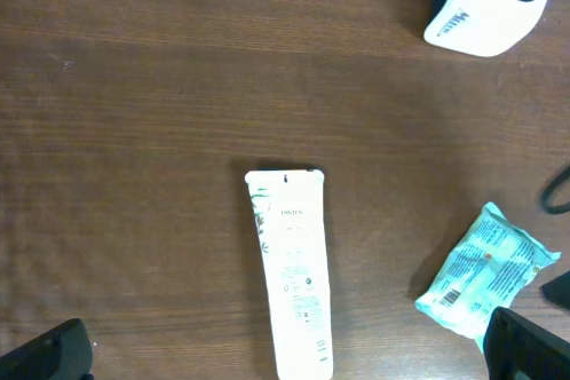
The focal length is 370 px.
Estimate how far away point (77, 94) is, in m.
0.34
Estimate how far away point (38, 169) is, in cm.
33.1
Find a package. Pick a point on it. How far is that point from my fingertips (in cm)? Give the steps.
Where the fingertips would meet: at (275, 338), depth ≈ 9.5 cm
Package: at (498, 258), depth ≈ 35.5 cm
Forward = object depth − fingertip depth = 35.5 − 9.5 = 26.0 cm
Right of the fingertips ≈ 21.2 cm
Down from the fingertips ≈ 1.6 cm
Straight-line distance = √(forward² + right² + down²) = √(26.0² + 21.2² + 1.6²) = 33.6 cm
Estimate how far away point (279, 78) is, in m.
0.36
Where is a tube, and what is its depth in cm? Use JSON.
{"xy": [286, 190], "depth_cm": 34.1}
